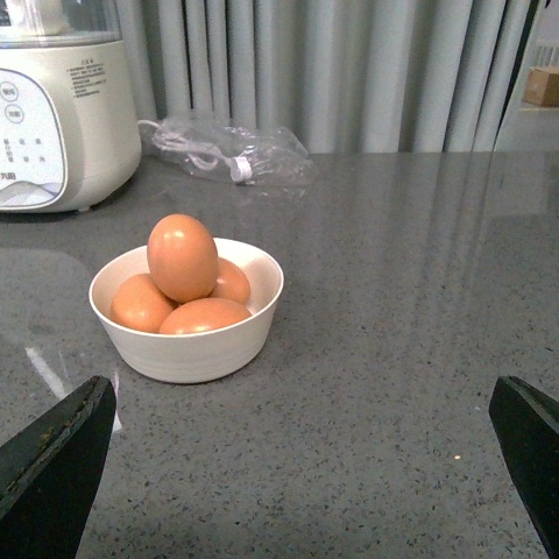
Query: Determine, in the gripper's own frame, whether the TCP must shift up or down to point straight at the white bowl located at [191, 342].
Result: down
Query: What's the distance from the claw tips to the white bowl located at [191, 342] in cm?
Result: 14.5 cm
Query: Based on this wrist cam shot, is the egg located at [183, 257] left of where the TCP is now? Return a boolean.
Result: true
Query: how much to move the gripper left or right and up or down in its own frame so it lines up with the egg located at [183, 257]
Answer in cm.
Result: left 4.9 cm, down 4.8 cm
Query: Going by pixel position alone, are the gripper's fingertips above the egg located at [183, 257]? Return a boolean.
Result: false
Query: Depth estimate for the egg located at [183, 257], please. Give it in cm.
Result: 26.2 cm
